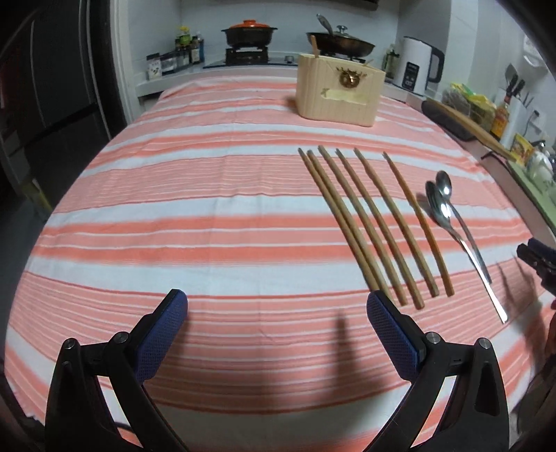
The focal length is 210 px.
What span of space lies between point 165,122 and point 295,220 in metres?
0.356

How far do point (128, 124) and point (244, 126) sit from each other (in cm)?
60.2

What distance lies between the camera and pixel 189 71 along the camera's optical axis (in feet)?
1.997

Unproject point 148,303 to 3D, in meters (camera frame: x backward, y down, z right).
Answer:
(-0.134, 0.055, -0.096)

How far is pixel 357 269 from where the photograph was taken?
0.162 meters

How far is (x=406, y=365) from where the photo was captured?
2.40 inches

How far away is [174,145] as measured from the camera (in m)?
0.286

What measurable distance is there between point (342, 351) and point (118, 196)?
28.1cm

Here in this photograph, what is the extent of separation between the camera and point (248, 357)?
117 mm

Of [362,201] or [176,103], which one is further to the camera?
[176,103]

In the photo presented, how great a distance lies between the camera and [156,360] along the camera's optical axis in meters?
0.068

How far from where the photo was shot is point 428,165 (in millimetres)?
291

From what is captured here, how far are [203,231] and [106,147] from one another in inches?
13.72

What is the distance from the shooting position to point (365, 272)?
16.0 cm

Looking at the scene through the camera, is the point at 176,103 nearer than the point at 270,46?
Yes

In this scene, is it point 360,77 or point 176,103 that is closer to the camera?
point 360,77

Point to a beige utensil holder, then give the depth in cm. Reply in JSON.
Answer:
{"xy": [338, 92], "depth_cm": 32.0}

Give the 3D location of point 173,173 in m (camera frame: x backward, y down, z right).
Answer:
(-0.239, -0.070, -0.127)
